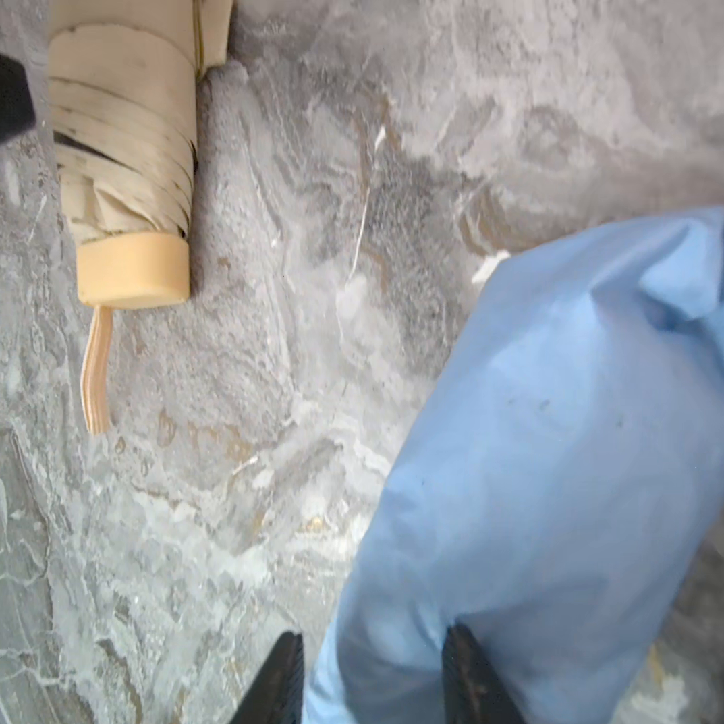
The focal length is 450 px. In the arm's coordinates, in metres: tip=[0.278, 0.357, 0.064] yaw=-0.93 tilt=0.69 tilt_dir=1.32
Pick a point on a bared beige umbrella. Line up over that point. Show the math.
Bared beige umbrella: at (125, 162)
Going straight down, the gripper lands at: (389, 654)
Gap right in the picture: about -0.122 m
Gap up in the picture: about 0.139 m
Picture right, in the arm's axes = (cos(yaw), sin(yaw)) = (cos(-0.93), sin(-0.93)) = (0.598, -0.802)
Picture up, in the arm's axes = (-sin(yaw), cos(yaw)) = (0.802, 0.598)
Move = gap right * picture right + gap up * picture up = -0.122 * (0.598, -0.802) + 0.139 * (0.802, 0.598) = (0.039, 0.181) m
Goal = tip + move = (0.278, 0.357) + (0.039, 0.181) = (0.317, 0.538) m
Distance to move = sqrt(0.039^2 + 0.181^2) = 0.185 m
Lined up already (within 0.02 m)? 0.185 >= 0.02, so no
